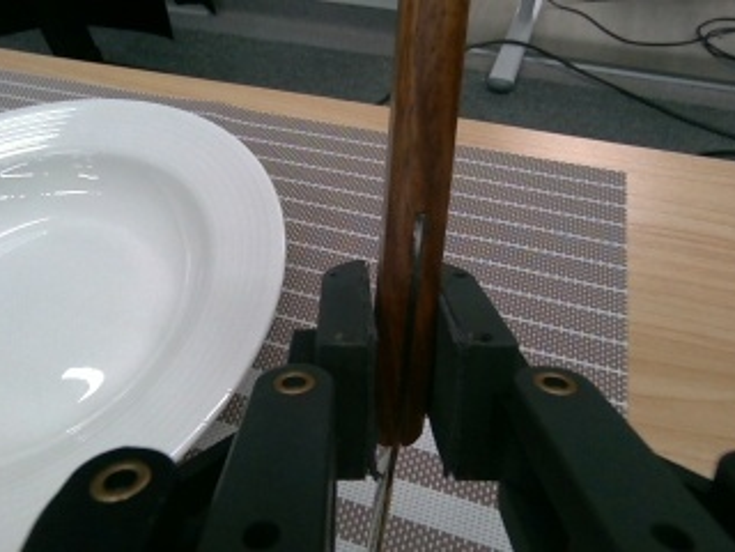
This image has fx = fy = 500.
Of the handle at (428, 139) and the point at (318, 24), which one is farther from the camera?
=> Between the handle at (428, 139) and the point at (318, 24), the one that lies farther from the camera is the point at (318, 24).
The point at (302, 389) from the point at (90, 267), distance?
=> From the point at (302, 389) to the point at (90, 267) it is 0.182 metres.
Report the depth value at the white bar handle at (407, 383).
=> I can't tell, because I don't see any white bar handle.
